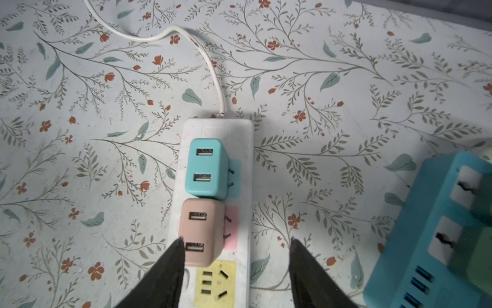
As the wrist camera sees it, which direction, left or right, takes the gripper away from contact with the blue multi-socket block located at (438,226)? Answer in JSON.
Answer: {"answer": "left"}
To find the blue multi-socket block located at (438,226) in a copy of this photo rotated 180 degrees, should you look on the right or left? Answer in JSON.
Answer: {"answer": "left"}
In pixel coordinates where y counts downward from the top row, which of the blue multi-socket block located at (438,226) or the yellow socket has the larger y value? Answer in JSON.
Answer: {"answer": "the yellow socket"}
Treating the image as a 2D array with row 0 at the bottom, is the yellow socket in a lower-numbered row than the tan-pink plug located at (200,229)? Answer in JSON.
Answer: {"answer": "yes"}
